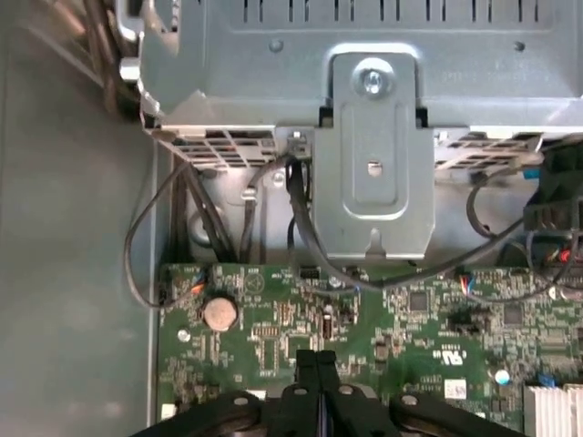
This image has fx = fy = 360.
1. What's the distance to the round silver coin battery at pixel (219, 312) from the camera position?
~8.7 inches
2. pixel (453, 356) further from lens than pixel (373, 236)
yes
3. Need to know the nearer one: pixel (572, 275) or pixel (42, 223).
pixel (42, 223)
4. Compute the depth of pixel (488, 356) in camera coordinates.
~8.7 inches
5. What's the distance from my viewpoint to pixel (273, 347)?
~8.8 inches
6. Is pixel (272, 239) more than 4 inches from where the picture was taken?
yes
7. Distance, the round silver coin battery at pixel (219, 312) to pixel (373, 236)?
~4.6 inches
